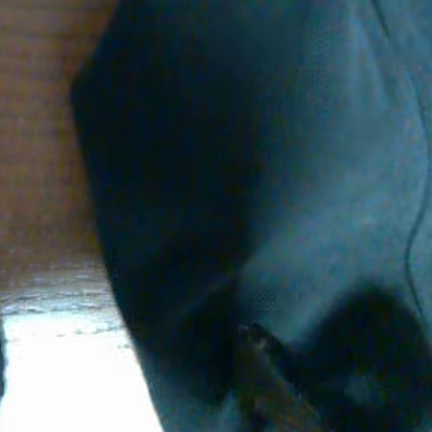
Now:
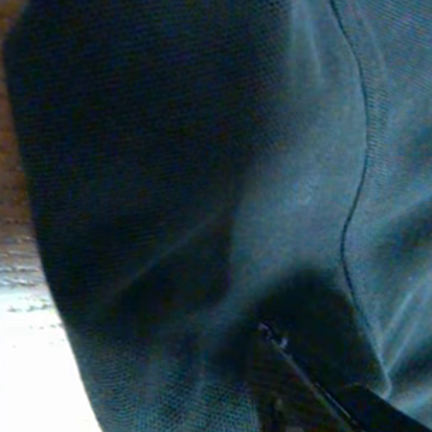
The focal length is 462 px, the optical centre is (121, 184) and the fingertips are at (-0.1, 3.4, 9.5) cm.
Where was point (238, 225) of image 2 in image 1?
[300, 247]
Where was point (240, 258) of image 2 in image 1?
[303, 278]
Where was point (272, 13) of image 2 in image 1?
[328, 40]
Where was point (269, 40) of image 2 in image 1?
[326, 67]
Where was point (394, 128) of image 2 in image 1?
out of view
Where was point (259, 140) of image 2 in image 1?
[321, 164]
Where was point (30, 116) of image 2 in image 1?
[94, 150]
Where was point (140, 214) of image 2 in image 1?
[205, 239]
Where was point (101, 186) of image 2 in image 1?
[168, 213]
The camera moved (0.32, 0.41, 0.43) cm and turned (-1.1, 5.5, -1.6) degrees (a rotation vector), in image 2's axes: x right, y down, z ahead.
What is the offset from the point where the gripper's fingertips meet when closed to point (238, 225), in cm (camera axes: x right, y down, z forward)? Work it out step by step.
Match in image 1: (300, 247)
Lens distortion: small
With the camera's turn undone = (300, 247) rotated by (1.1, -5.5, 1.6) degrees = (249, 240)
Parallax in y = 240 - 225 = 15 px
Pixels from centre = 240 - 184 = 56 px
Depth = (focal length · move down - pixels from centre · move ahead) / parallax = (462 · 0.41 - 56 · 0.43) / 15 = (189.42 - 24.08) / 15 = 165.34 / 15 = 11.0 cm
Right of the camera = (x - centre x) · depth / focal length = (238 - 121) · 11.0 / 462 = 2.8 cm
Down from the camera = (y - centre y) · depth / focal length = (225 - 184) · 11.0 / 462 = 1.0 cm
From the fingertips = (right, down, depth) - fingertips = (2.8, 1.0, 11.0) - (-0.1, 3.4, 9.5) = (2.9, -2.4, 1.5) cm
Would closing now pinch that exact spot? no
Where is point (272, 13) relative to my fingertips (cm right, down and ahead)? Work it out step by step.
Match in image 1: (328, 40)
Lens distortion: small
With the camera's turn undone = (328, 40) rotated by (1.1, -5.5, 1.6) degrees = (282, 41)
Parallax in y = 41 - 13 = 28 px
Pixels from centre = 41 - 184 = -143 px
Depth = (focal length · move down - pixels from centre · move ahead) / parallax = (462 · 0.41 - (-143) · 0.43) / 28 = (189.42 - (-61.49)) / 28 = 250.91 / 28 = 9.0 cm
Right of the camera = (x - centre x) · depth / focal length = (272 - 121) · 9.0 / 462 = 2.9 cm
Down from the camera = (y - centre y) · depth / focal length = (13 - 184) · 9.0 / 462 = -3.3 cm
From the fingertips = (right, down, depth) - fingertips = (2.9, -3.3, 9.0) - (-0.1, 3.4, 9.5) = (3.0, -6.7, -0.5) cm
Would closing now pinch that exact spot? no
